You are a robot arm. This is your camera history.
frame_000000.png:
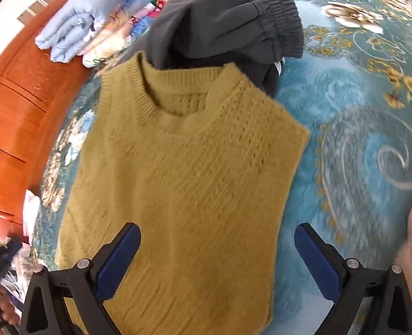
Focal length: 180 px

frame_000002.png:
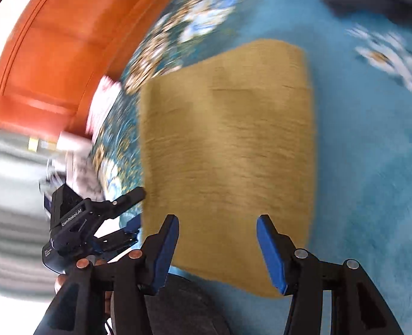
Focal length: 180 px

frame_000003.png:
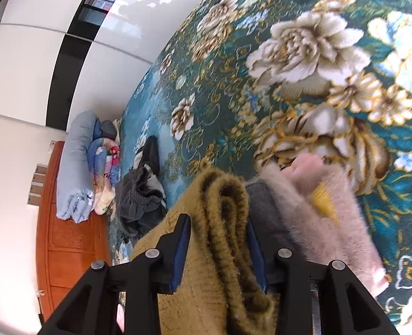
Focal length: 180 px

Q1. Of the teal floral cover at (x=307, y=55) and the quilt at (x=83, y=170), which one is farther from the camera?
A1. The quilt

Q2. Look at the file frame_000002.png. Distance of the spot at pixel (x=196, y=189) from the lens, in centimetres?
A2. 20.1 cm

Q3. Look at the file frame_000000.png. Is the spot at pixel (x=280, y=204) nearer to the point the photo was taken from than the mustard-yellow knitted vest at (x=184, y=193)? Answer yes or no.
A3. Yes

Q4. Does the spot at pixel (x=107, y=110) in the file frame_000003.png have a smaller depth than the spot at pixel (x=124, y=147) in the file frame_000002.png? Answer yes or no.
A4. No

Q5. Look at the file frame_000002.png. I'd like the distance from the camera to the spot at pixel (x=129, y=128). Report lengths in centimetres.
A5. 44.9 cm

